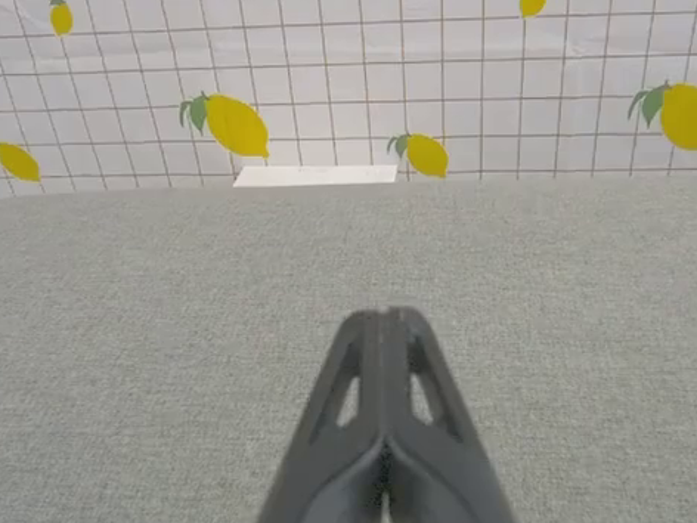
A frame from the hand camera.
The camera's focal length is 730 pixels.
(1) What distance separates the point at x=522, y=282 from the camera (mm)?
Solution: 343 mm
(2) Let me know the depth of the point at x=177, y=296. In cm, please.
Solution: 36.3 cm
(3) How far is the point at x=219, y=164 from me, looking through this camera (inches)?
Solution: 40.1 in
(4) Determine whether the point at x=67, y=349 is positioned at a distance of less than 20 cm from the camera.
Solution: no
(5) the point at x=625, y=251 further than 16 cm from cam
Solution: yes
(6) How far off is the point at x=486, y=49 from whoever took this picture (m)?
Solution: 0.888 m
